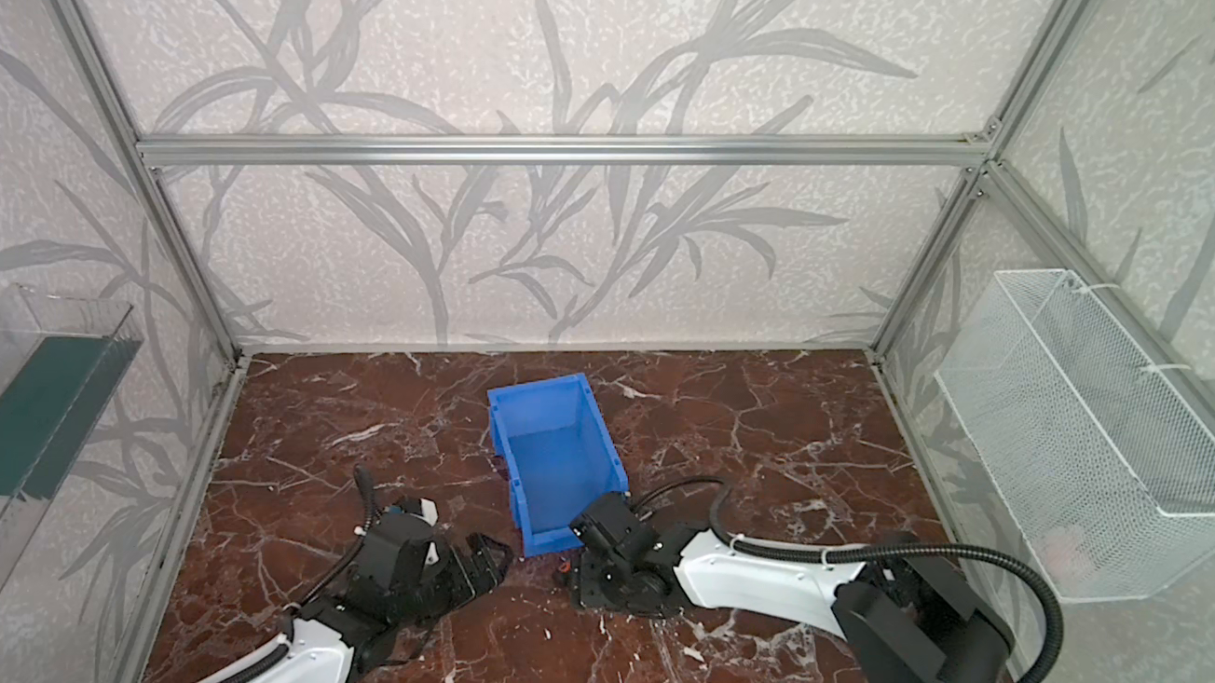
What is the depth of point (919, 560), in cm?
50.4
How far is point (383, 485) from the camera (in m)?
1.054
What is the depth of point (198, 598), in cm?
93.9
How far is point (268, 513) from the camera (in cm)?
102.1
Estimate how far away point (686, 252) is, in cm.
113.2
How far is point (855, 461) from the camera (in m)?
1.088
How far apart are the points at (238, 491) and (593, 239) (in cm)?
68.3
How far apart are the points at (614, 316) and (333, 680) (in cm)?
82.6
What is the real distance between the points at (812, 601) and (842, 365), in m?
0.797
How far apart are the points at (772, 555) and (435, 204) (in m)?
0.736
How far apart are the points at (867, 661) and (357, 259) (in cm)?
92.6
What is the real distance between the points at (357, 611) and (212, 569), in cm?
41.9
